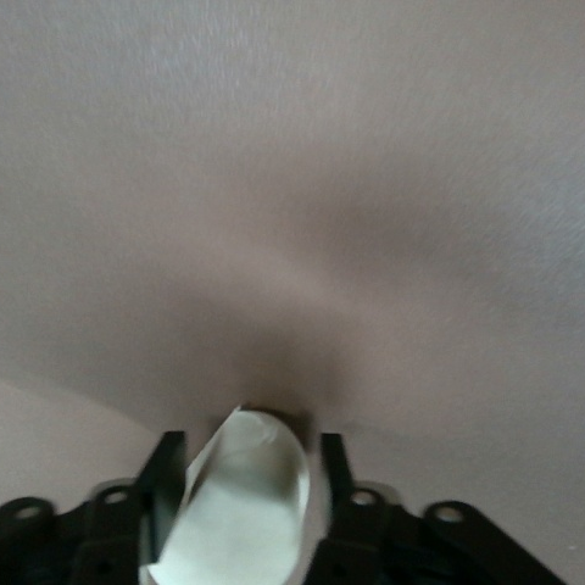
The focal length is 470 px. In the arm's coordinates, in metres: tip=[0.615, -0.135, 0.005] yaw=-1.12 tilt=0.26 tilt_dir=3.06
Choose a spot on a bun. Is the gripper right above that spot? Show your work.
Bun: pixel (246, 500)
Where the gripper would land: (250, 476)
Error right in the image ≈ 0.004 m
Error up in the image ≈ 0.013 m (measured in the arm's xy plane; from this camera angle, the point appears below the landing spot)
Image right, in the arm's axes = (cos(yaw), sin(yaw)) = (cos(-1.12), sin(-1.12)) = (0.436, -0.900)
Image up, in the arm's axes = (-sin(yaw), cos(yaw)) = (0.900, 0.436)
Move = error right * image right + error up * image up = 0.004 * (0.436, -0.900) + 0.013 * (0.900, 0.436) = (0.013, 0.002) m
New position = tip + move = (0.615, -0.135) + (0.013, 0.002) = (0.628, -0.133) m
Distance to move = sqrt(0.013^2 + 0.002^2) = 0.013 m
Lined up (within 0.02 m)? 0.013 < 0.02, so yes
